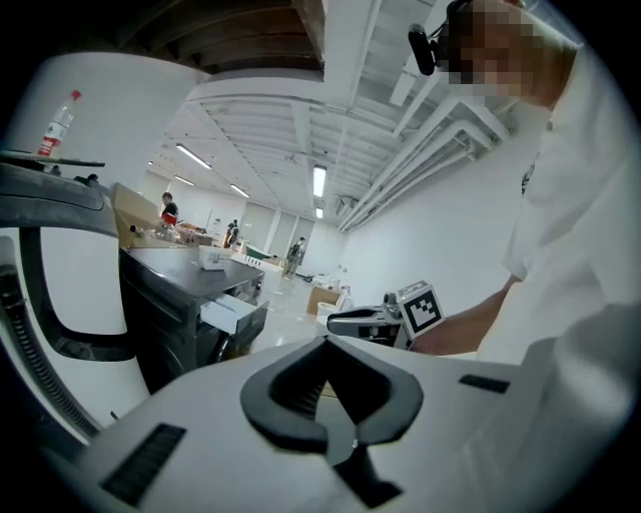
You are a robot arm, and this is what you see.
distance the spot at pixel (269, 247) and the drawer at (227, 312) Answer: ~4.42 metres
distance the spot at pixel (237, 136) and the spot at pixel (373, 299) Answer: ~3.68 metres
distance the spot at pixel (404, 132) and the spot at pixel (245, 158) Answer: ~3.34 metres
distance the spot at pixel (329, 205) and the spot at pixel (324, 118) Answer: ~2.71 metres
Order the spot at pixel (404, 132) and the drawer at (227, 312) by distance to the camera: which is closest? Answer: the drawer at (227, 312)
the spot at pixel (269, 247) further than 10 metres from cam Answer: no
